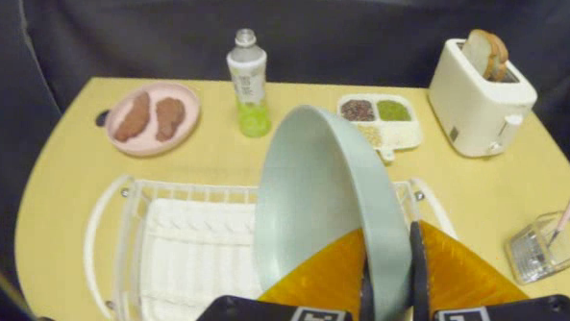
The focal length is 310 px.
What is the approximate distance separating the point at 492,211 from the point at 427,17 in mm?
520

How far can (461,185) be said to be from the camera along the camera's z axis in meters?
0.47

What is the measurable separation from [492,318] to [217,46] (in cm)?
75.9

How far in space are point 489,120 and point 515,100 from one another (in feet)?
0.20

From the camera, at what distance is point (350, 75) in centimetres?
74.4

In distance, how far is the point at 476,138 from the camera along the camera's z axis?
46.8cm

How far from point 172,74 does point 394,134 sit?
58.9cm

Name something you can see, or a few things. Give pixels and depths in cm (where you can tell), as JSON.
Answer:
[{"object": "white dish rack", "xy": [176, 252], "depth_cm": 41.4}, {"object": "pale green plate", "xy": [321, 204]}, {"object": "spoon basket", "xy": [547, 247], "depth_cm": 28.0}]

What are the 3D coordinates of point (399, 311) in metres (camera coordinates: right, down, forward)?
(0.036, 0.069, 0.100)

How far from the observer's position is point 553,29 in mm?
540

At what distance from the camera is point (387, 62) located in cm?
70.3

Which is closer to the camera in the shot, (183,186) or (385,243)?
(385,243)

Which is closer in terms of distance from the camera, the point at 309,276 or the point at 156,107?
the point at 309,276

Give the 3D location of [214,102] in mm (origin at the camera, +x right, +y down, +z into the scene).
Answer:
(-162, -137, 672)

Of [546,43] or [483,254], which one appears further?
[546,43]

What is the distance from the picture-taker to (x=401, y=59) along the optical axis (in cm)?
68.9

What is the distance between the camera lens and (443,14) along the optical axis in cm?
57.4

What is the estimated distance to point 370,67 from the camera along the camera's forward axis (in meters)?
0.72
